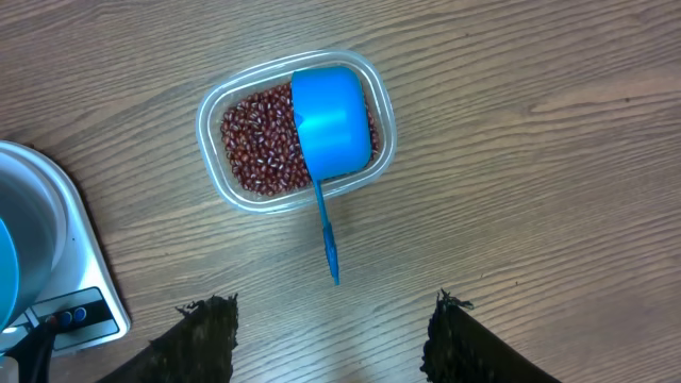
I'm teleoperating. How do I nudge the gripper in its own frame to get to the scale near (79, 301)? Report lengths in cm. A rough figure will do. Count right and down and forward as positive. -26, 17, 19
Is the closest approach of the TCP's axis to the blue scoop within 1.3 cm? No
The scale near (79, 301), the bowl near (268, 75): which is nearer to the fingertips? bowl
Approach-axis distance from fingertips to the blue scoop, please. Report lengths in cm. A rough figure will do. 15
